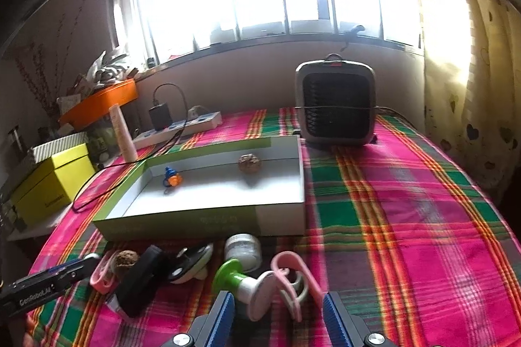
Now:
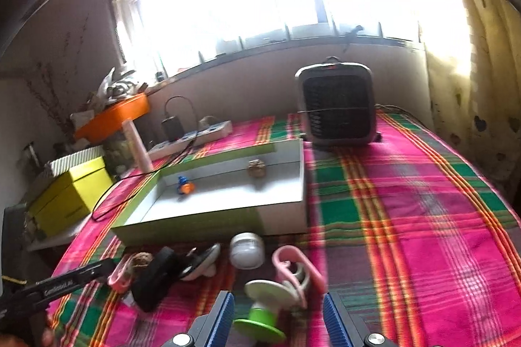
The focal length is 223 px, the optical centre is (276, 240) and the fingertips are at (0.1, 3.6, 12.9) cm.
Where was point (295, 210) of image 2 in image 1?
[295, 211]
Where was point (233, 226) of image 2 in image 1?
[227, 224]
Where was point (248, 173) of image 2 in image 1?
[240, 168]
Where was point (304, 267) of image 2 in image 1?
[303, 276]
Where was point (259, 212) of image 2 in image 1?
[256, 211]
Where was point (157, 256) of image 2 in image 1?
[143, 256]
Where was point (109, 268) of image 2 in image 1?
[91, 267]
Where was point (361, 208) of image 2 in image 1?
[360, 211]
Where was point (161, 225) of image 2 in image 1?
[147, 220]
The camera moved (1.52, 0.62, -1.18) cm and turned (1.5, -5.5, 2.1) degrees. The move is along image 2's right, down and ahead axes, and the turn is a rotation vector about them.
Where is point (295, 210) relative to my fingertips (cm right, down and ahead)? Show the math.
Match in image 1: (295, 211)
Lens distortion: small
With the camera's turn undone = (295, 211) rotated by (-1.5, 5.5, -2.1) degrees = (316, 216)
Shift in x = 316 - 295 = 21 px
Pixels from centre = 316 - 276 = 40 px
Depth = (focal length * move right - pixels from centre * move ahead) / shift = (223 * 1.52 - 40 * (-1.18)) / 21 = (338.96 - (-47.2)) / 21 = 386.16 / 21 = 18.4 cm
Right of the camera = (x - centre x) * depth / focal length = (295 - 276) * 18.4 / 223 = 1.6 cm
Down from the camera = (y - centre y) * depth / focal length = (210 - 240) * 18.4 / 223 = -2.5 cm
From the fingertips = (right, down, depth) - fingertips = (1.6, -2.5, 18.4) - (0.1, 3.6, 12.9) = (1.5, -6.1, 5.5) cm
Is that point where the fingertips would close? no
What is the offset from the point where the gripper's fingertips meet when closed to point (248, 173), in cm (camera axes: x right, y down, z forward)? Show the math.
Match in image 1: (240, 168)
Lens distortion: too large to triangulate
Depth by eye: about 29.2 cm
Right of the camera: about -3.7 cm
Down from the camera: about -9.1 cm
From the fingertips = (right, down, depth) - fingertips = (-3.7, -9.1, 29.2) - (0.1, 3.6, 12.9) = (-3.8, -12.7, 16.3) cm
Is that point where the fingertips would close? no
